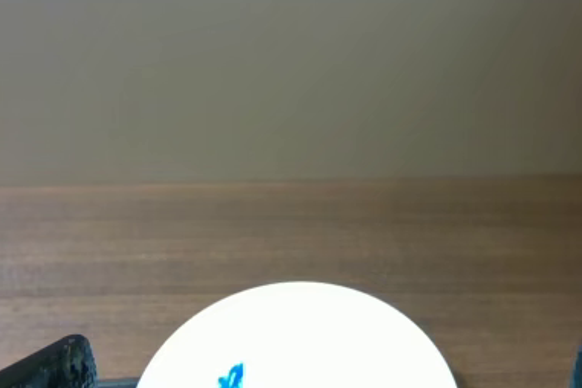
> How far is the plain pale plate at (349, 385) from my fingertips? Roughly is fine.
Around 0.23 m
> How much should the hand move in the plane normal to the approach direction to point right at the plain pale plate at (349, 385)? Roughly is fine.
0.01 m right, 0.17 m down
